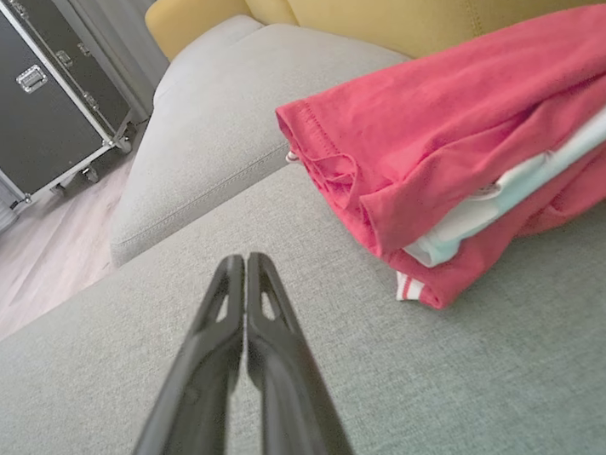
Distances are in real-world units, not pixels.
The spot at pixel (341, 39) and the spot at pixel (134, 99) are 3.02 m apart.
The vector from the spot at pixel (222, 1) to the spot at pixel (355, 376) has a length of 2.70 m.
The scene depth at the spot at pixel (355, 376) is 0.19 m.
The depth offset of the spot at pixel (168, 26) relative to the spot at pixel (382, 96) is 2.25 m.
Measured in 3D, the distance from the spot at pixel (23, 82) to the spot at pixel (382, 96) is 2.63 m.
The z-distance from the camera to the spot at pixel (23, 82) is 2.17 m.
